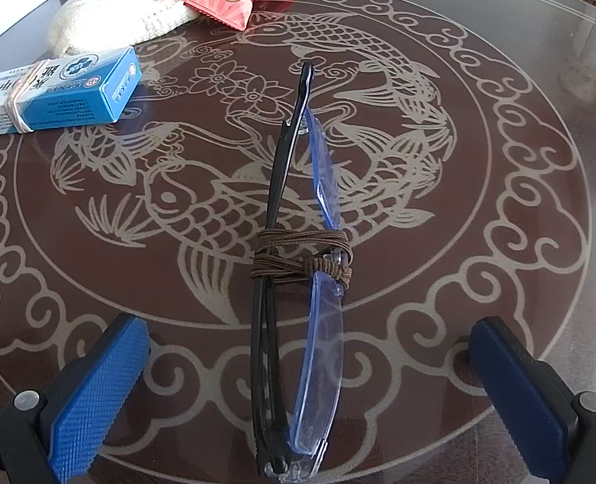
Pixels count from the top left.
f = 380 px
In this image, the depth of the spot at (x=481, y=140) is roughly 15.7 cm.
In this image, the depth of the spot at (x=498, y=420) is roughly 9.7 cm.
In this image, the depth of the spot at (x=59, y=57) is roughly 17.7 cm.
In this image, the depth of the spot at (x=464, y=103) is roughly 17.2 cm.
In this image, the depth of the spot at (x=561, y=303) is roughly 11.5 cm.
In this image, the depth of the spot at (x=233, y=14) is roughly 20.6 cm.
